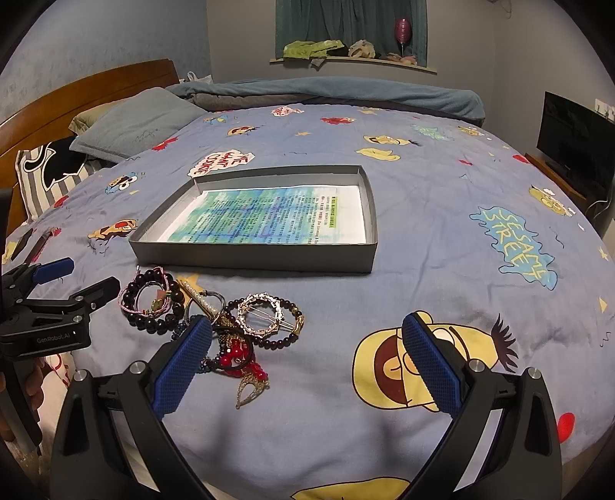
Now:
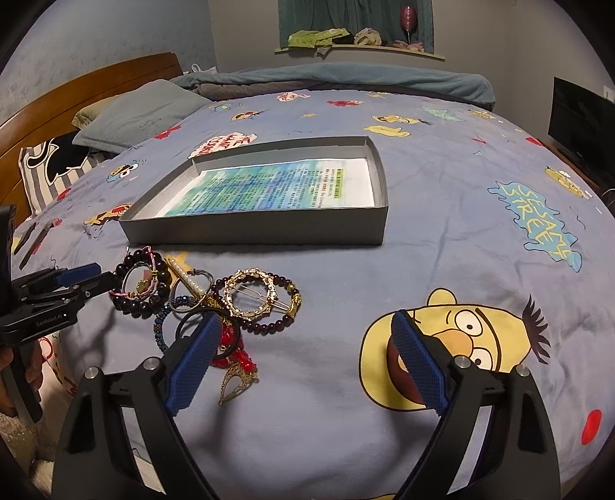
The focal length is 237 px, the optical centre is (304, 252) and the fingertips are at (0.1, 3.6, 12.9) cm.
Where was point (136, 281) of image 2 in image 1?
[150, 300]
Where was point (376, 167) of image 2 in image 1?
[368, 199]
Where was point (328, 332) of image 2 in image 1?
[326, 347]
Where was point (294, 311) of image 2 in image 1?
[298, 330]
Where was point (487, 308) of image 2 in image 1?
[459, 326]
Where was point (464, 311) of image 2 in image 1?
[440, 329]
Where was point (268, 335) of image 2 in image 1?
[277, 349]
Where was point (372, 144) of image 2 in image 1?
[364, 173]
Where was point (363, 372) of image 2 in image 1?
[355, 378]
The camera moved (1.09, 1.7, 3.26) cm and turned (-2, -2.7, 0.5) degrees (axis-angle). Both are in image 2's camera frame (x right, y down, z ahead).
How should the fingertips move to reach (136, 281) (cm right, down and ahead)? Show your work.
Same point in image 1: (150, 300)
Lens distortion: too large to triangulate
Depth ≈ 20.4 cm
Right of the camera ≈ -17.8 cm
Down from the camera ≈ 3.1 cm
Offset = (right, down, depth) - fingertips = (-17.8, 3.1, 20.4) - (0.1, 3.6, 12.9) = (-17.9, -0.5, 7.5) cm
Is that point where the fingertips would close? no
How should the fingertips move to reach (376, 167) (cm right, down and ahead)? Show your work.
Same point in image 1: (368, 199)
Lens distortion: too large to triangulate
Depth ≈ 23.8 cm
Right of the camera ≈ 7.9 cm
Down from the camera ≈ -9.2 cm
Offset = (right, down, depth) - fingertips = (7.9, -9.2, 23.8) - (0.1, 3.6, 12.9) = (7.8, -12.8, 10.9) cm
Is that point where the fingertips would close? no
